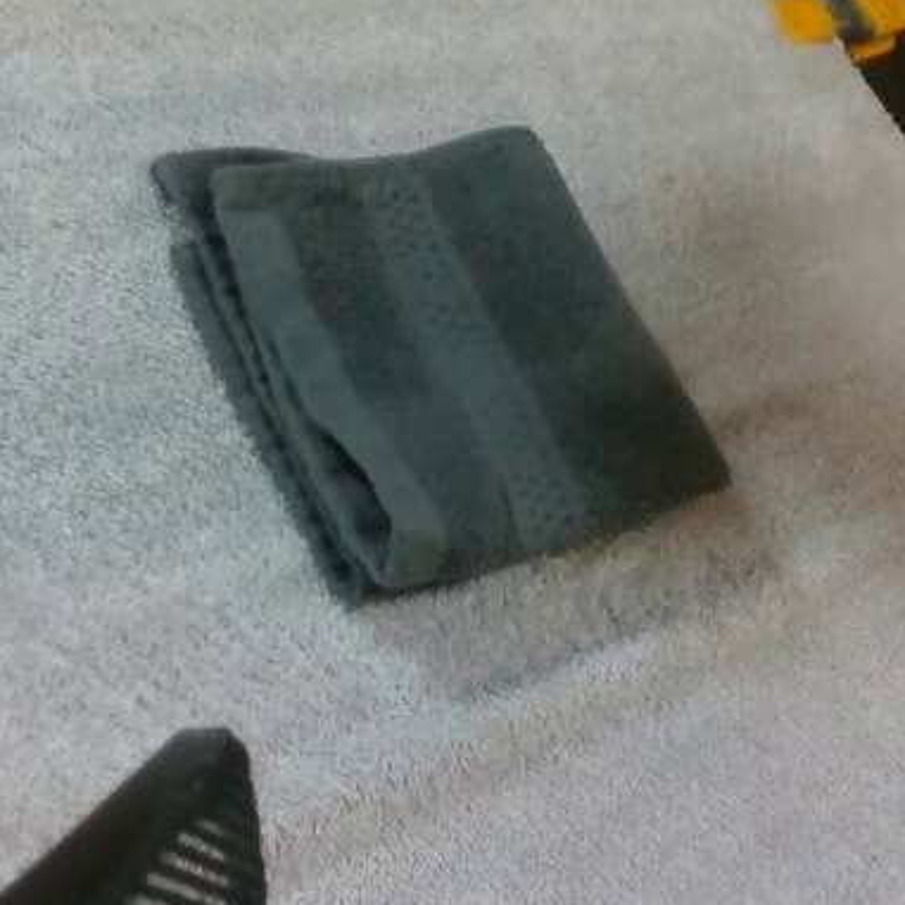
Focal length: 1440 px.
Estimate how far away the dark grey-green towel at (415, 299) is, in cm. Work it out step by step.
Actual span ≈ 14.1 cm
Opposite edges: (350, 163), (536, 553)
Span in the image = √((536 − 350)² + (553 − 163)²) = 432 px
Depth = focal length × actual span / span in the image = 1440 × 14.1 / 432 = 47.0 cm
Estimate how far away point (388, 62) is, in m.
0.514
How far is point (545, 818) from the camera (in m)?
0.395
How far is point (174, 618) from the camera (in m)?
0.367
